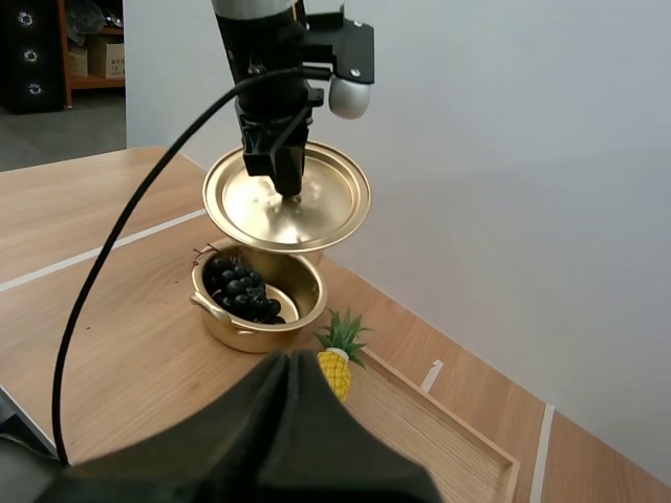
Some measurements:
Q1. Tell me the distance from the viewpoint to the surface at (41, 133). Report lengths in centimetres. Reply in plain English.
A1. Depth: 187.6 cm.

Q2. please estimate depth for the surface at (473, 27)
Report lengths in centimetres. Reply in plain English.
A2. Roughly 46.0 cm from the viewpoint.

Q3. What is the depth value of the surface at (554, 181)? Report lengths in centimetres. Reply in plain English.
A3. It's about 47.7 cm away.

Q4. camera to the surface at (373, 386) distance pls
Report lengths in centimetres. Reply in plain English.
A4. It's about 50.2 cm away.

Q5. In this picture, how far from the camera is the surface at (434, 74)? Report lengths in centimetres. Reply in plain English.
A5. The depth is 50.2 cm.

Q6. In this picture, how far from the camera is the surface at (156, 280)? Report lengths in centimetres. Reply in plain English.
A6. It's 53.4 cm away.

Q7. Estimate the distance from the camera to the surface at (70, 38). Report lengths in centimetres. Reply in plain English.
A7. Depth: 202.4 cm.

